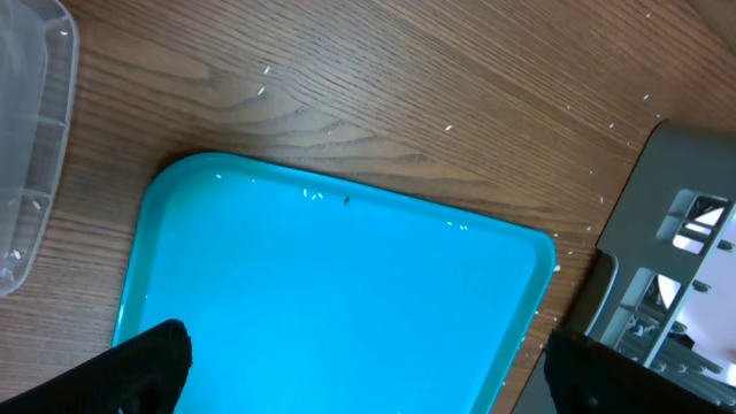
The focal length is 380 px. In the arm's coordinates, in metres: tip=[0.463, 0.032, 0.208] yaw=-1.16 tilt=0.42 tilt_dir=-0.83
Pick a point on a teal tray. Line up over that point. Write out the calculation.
Teal tray: pixel (353, 292)
Where the gripper would land: (260, 172)
Gap right in the picture ≈ 0.074 m
Gap up in the picture ≈ -0.120 m
Picture right, in the arm's axes = (cos(yaw), sin(yaw)) = (cos(-1.16), sin(-1.16)) = (0.399, -0.917)
Picture up, in the arm's axes = (-sin(yaw), cos(yaw)) = (0.917, 0.399)
Move = gap right × picture right + gap up × picture up = 0.074 × (0.399, -0.917) + (-0.120) × (0.917, 0.399) = (-0.081, -0.116) m
Target = tip + move = (0.463, 0.032) + (-0.081, -0.116) = (0.382, -0.084) m
Distance to move = √((-0.081)² + (-0.116)²) = 0.141 m
Lined up before the move (within 0.02 m)? 0.141 ≥ 0.02, so no
